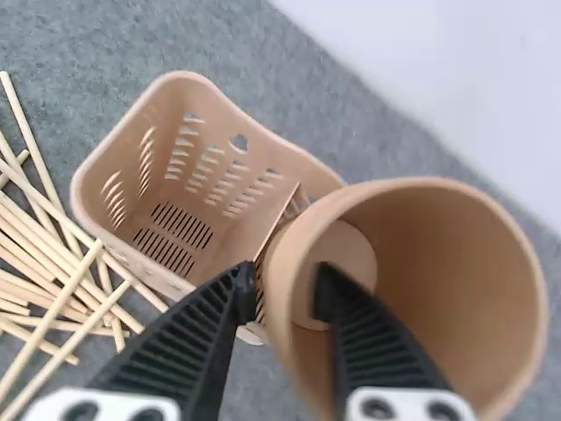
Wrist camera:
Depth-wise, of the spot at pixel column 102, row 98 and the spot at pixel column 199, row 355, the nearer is the spot at pixel column 199, row 355.
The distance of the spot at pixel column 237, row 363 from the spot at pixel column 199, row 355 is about 225 mm.
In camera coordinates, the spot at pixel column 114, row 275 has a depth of 280 mm.
